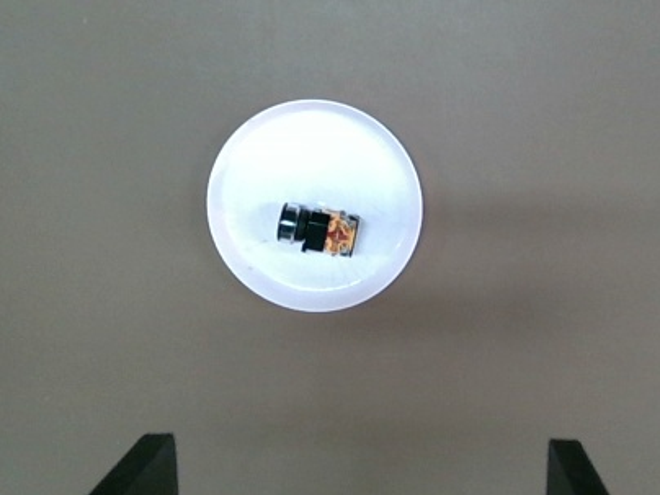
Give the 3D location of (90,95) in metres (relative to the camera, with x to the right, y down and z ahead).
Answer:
(-0.204, -0.132, 0.568)

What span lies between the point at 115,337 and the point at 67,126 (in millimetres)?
196

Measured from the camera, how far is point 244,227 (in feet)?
1.88

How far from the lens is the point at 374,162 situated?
1.777ft

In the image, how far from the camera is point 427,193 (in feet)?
1.81

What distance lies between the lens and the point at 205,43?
21.49 inches

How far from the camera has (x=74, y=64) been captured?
564 millimetres

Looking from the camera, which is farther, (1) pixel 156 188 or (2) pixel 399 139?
(1) pixel 156 188

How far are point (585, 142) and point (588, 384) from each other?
0.746 feet

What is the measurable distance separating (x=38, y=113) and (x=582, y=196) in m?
0.48

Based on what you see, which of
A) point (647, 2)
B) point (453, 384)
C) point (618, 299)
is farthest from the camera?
point (453, 384)

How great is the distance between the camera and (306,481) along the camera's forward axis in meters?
0.63

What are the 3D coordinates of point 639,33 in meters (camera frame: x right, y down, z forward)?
(0.261, -0.181, 0.499)

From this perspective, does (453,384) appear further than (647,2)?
Yes

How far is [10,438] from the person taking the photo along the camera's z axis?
0.66 m

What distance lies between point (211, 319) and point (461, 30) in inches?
13.46

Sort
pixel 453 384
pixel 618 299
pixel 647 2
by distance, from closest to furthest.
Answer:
pixel 647 2 → pixel 618 299 → pixel 453 384

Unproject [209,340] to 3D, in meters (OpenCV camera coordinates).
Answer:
(-0.109, 0.086, 0.609)

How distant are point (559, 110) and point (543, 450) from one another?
1.058ft

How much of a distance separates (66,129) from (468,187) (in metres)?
0.35

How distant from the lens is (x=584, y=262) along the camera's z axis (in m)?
0.55

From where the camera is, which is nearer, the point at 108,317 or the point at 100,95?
the point at 100,95

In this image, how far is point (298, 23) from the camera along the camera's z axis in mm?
533
